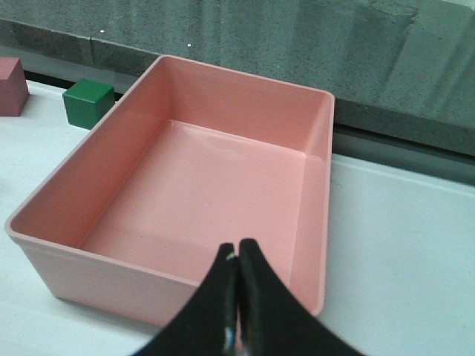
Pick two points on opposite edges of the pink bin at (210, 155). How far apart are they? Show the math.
Real span ~ 24.9 cm
Edge pixels: (42, 183), (328, 199)
Apparent span = sqrt((328 - 42)**2 + (199 - 183)**2) = 286 px
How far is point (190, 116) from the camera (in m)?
0.546
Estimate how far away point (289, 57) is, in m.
0.570
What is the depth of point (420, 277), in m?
0.410
